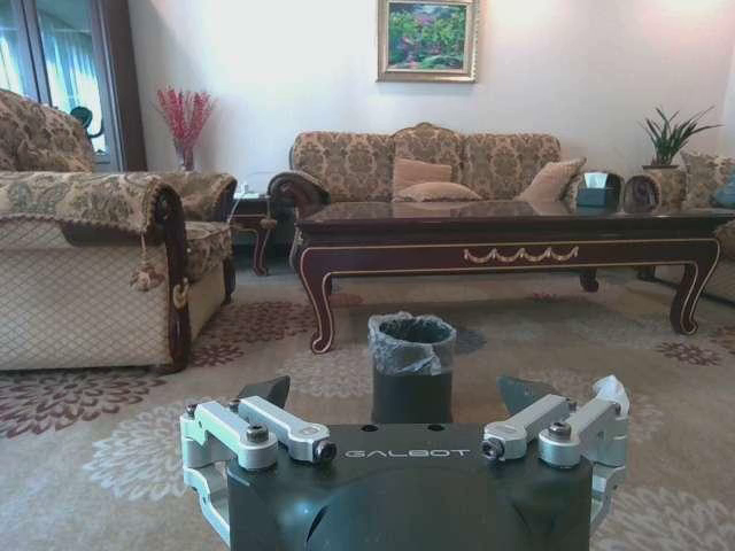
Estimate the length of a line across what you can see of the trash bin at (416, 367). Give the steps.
True size ≈ 19.9 cm
Endpoints: (373, 367), (450, 367)
Size in pixels = 450 − 373 = 77 px
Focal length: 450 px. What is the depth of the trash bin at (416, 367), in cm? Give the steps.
Distance from the camera = focal length × true size ÷ size in pixels = 450 × 19.9 ÷ 77 = 116.3 cm
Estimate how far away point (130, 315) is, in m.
1.461
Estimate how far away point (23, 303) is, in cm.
142.1
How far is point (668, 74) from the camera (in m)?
3.765
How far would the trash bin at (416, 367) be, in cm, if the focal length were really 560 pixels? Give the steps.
Distance from the camera = focal length × true size ÷ size in pixels = 560 × 19.9 ÷ 77 = 144.7 cm
